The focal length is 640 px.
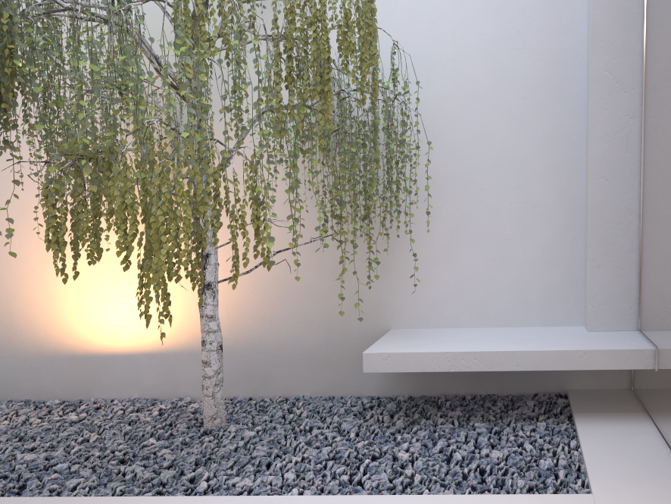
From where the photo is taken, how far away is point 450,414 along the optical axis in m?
3.38

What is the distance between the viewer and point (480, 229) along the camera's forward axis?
3698 millimetres

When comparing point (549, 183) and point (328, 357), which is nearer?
point (549, 183)

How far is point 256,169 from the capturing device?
8.76 ft

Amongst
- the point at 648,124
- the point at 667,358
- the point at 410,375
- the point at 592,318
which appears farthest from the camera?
the point at 410,375

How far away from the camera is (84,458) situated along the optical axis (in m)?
3.30

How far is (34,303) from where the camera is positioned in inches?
178

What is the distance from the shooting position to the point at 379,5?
150 inches

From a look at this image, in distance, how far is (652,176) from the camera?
2955 mm

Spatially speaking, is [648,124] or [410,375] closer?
[648,124]

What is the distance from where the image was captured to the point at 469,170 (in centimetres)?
370

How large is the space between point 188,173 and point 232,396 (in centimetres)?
196

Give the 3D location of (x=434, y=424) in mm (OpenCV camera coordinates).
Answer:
(516, 900, 3285)

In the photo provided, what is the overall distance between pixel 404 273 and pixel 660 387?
1.66 meters

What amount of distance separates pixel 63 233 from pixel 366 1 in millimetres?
1563

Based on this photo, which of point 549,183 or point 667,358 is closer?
point 667,358

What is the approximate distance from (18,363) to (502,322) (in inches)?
119

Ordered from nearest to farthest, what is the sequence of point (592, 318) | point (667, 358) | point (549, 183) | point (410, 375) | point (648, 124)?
point (667, 358), point (648, 124), point (592, 318), point (549, 183), point (410, 375)

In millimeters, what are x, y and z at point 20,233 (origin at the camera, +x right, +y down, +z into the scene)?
(-1851, -97, 4509)

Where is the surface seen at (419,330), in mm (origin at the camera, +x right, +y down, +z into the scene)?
(496, 463, 3786)

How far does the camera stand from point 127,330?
4355 mm

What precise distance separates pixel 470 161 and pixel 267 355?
5.56 ft

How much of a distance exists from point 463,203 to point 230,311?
1.56m
